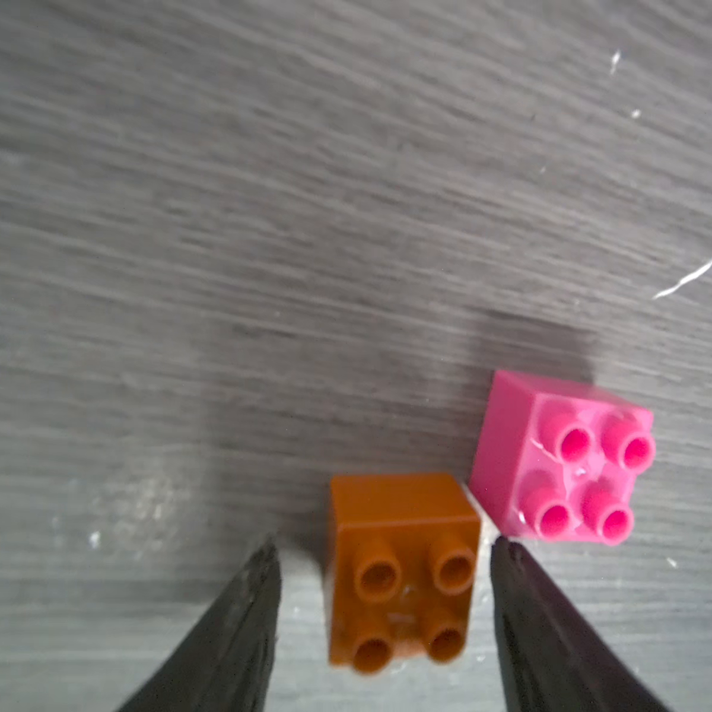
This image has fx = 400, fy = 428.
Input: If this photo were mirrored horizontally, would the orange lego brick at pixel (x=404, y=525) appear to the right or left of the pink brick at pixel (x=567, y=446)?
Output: Right.
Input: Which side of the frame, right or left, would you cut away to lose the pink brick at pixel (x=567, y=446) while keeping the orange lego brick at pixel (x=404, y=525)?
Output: Right.
